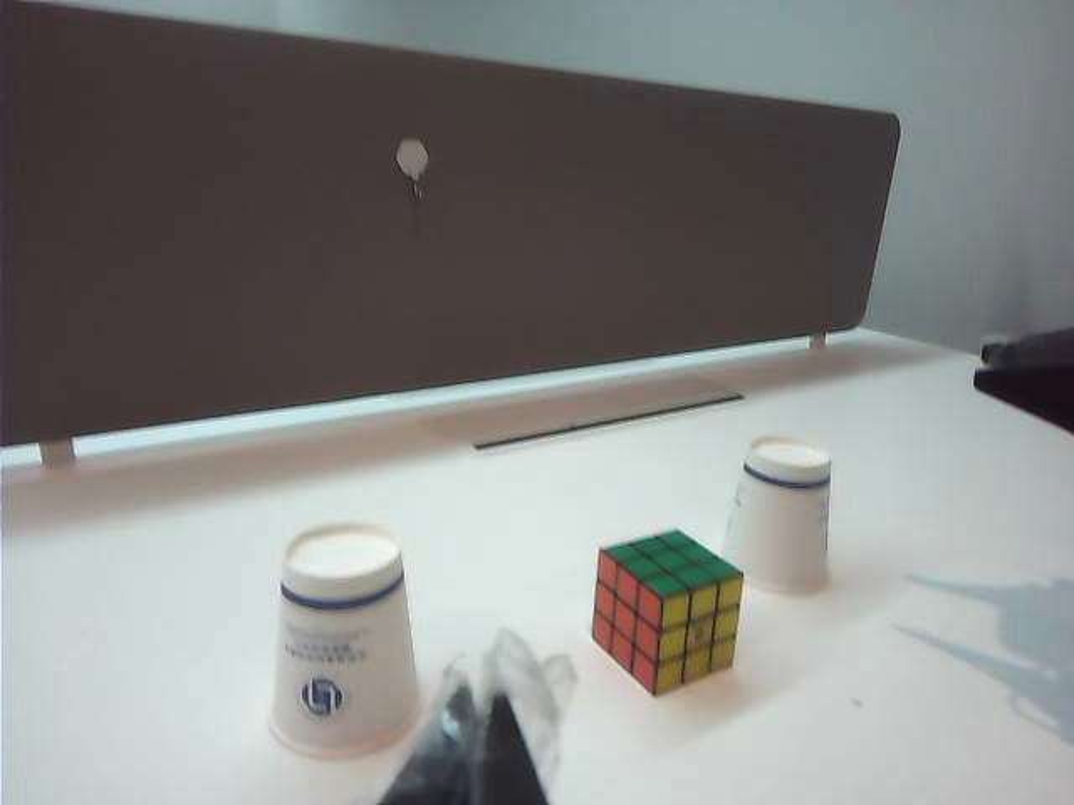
how long is the thing, the paper cup at (344, 654)
(in centimetres) I'd say 10.2 centimetres.
I need the width of the paper cup at (344, 654). (in centimetres) Just about 5.7 centimetres.
the depth at the paper cup at (344, 654) (centimetres)? About 33.2 centimetres.
How much jaw opening does the puzzle cube require (centimetres)? Close to 7.8 centimetres.
